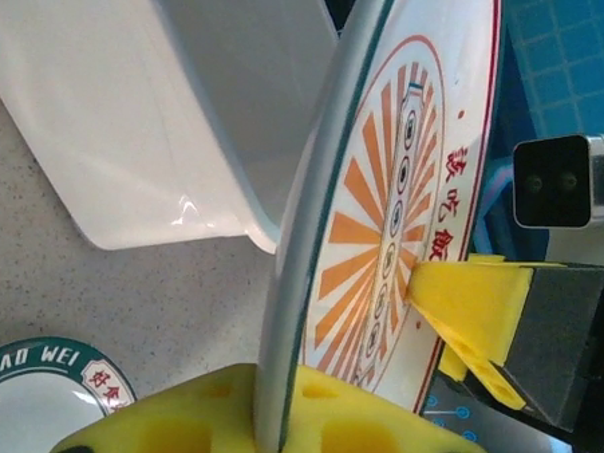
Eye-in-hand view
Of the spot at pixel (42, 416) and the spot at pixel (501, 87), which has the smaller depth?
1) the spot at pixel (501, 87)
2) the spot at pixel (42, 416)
2
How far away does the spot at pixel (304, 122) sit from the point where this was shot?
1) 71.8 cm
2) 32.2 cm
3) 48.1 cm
3
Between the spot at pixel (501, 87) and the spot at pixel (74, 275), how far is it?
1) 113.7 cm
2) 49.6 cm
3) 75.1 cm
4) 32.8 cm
2
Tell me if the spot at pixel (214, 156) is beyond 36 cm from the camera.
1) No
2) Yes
1
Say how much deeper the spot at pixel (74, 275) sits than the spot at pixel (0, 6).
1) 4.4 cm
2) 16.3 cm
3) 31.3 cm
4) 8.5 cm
4
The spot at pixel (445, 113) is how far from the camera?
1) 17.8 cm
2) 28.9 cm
1
